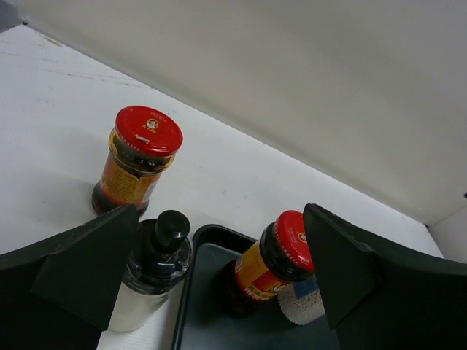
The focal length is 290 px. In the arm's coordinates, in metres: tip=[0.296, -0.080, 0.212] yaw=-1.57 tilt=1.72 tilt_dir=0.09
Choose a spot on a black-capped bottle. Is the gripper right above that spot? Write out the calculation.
Black-capped bottle: pixel (159, 259)
Where the gripper would land: (146, 299)
Offset right in the image ≈ -0.004 m
Offset up in the image ≈ 0.018 m
Image right, in the arm's axes = (cos(yaw), sin(yaw)) = (cos(-1.57), sin(-1.57)) = (0.001, -1.000)
Image up, in the arm's axes = (-sin(yaw), cos(yaw)) = (1.000, 0.001)
Move = offset right × image right + offset up × image up = -0.004 × (0.001, -1.000) + 0.018 × (1.000, 0.001) = (0.018, 0.004) m
New position = tip + move = (0.296, -0.080) + (0.018, 0.004) = (0.314, -0.076) m
Distance to move = √(0.018² + 0.004²) = 0.018 m
Lined up (within 0.02 m)? 0.018 < 0.02, so yes
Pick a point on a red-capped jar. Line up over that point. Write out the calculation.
Red-capped jar: pixel (278, 260)
Where the gripper would land: (146, 299)
Offset right in the image ≈ 0.108 m
Offset up in the image ≈ 0.054 m
Image right, in the arm's axes = (cos(yaw), sin(yaw)) = (cos(-1.57), sin(-1.57)) = (0.001, -1.000)
Image up, in the arm's axes = (-sin(yaw), cos(yaw)) = (1.000, 0.001)
Move = offset right × image right + offset up × image up = 0.108 × (0.001, -1.000) + 0.054 × (1.000, 0.001) = (0.054, -0.108) m
New position = tip + move = (0.296, -0.080) + (0.054, -0.108) = (0.350, -0.188) m
Distance to move = √(0.054² + (-0.108)²) = 0.121 m
Lined up before the move (within 0.02 m)? 0.121 ≥ 0.02, so no
